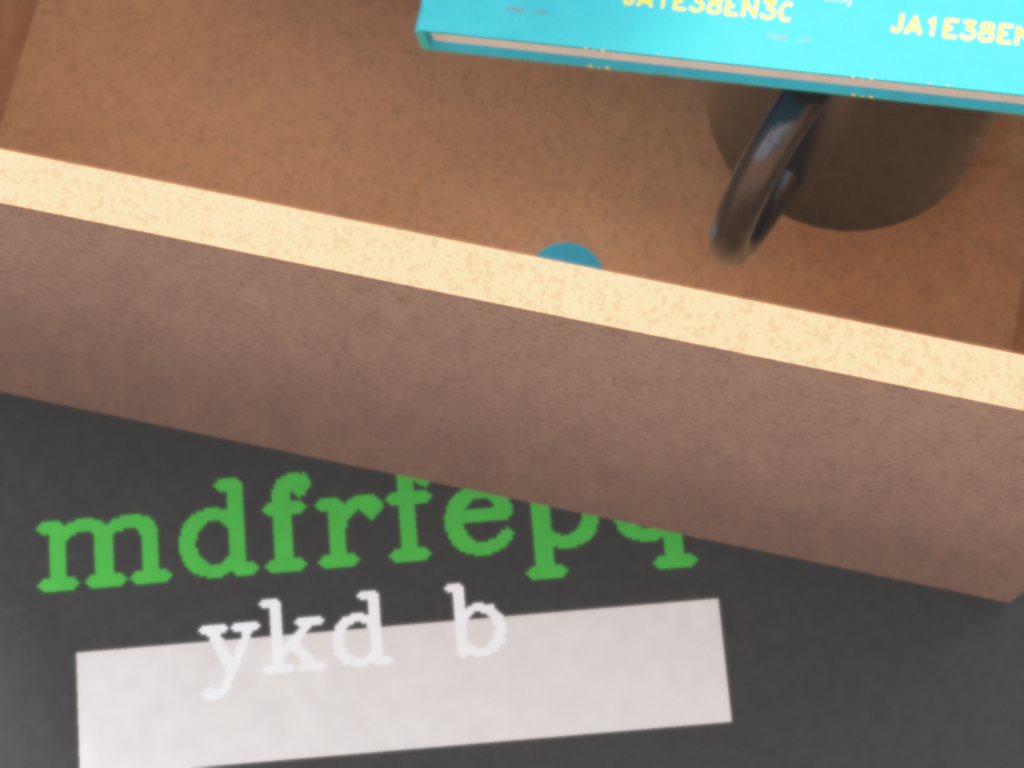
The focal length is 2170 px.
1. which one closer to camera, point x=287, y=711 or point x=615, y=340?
Point x=615, y=340.
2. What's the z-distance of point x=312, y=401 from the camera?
0.511 meters.
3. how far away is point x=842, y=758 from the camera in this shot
0.549 meters.
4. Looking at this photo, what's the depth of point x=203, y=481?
0.570 meters.
